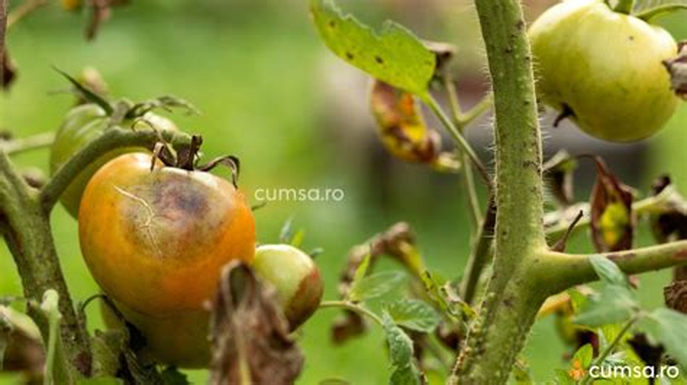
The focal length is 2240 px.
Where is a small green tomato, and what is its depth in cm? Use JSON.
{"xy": [290, 280], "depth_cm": 78.7}
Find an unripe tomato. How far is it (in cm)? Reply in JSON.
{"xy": [161, 233], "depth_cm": 74.2}
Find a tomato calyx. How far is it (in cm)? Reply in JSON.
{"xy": [125, 104], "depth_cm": 84.1}
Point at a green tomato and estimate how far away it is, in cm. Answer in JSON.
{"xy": [81, 136], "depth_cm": 85.6}
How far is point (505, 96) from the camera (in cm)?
74.7
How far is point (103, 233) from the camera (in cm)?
74.8
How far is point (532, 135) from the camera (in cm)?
74.6
